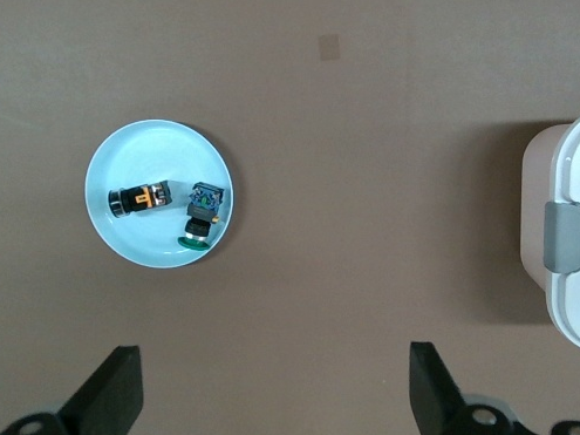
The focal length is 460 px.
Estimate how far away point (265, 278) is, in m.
0.585
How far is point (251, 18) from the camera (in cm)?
54.3
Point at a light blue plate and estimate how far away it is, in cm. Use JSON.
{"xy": [151, 151], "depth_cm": 56.7}
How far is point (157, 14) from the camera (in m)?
0.548
